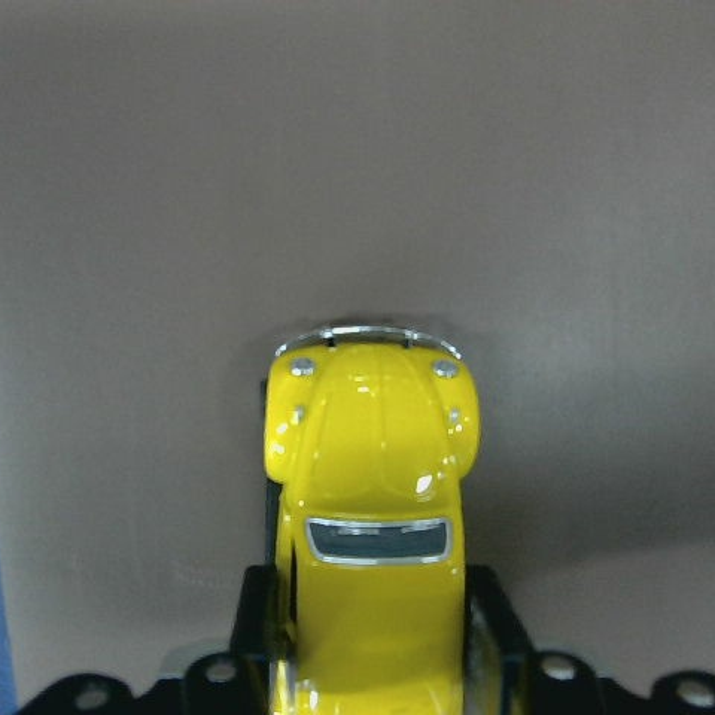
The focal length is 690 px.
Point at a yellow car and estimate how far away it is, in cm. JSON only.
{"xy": [371, 438], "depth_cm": 14.3}
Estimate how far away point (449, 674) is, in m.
0.137
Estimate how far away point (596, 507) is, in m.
0.172
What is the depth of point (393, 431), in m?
0.144
